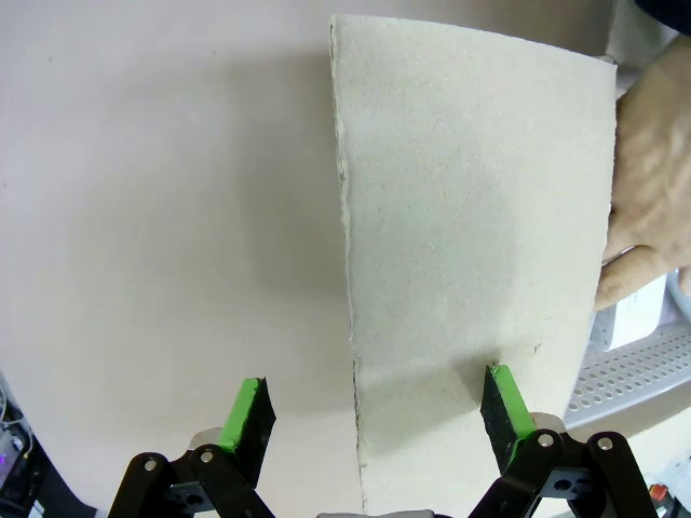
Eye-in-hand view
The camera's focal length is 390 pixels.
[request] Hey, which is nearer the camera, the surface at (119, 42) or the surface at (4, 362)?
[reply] the surface at (119, 42)
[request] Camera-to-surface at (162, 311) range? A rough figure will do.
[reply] approx. 24 centimeters
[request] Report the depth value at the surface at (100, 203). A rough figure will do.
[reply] approx. 21 centimeters
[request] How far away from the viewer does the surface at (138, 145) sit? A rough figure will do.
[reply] approx. 20 centimeters
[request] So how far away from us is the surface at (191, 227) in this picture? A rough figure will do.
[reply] approx. 23 centimeters
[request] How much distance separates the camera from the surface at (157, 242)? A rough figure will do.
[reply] approx. 22 centimeters
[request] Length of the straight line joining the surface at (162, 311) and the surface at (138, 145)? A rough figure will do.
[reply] approx. 11 centimeters
